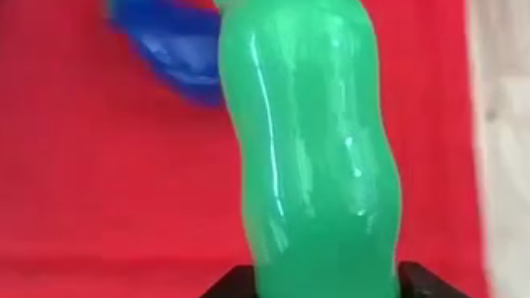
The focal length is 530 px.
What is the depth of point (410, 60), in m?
0.20
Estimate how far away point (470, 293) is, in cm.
17.7
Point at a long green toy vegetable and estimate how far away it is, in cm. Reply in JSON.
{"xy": [299, 67], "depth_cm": 7.9}
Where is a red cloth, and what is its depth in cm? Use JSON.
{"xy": [72, 235], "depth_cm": 19.2}
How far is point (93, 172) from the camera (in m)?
0.20
